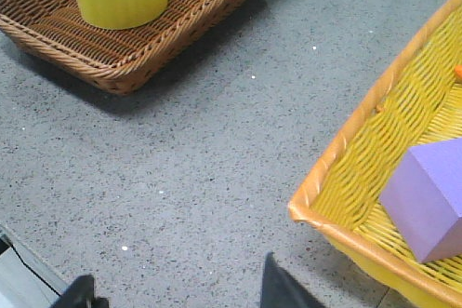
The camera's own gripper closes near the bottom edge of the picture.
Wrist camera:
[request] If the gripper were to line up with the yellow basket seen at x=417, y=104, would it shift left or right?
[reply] Right, I think.
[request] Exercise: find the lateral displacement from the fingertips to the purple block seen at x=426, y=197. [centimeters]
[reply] It comes to 16 centimeters to the right.
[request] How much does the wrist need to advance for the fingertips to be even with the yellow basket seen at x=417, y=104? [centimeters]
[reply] Around 32 centimeters to go.
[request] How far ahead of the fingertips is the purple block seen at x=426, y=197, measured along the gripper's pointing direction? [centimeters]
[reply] Estimated 19 centimeters.
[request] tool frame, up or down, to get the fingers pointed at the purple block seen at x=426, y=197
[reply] You'd move down.
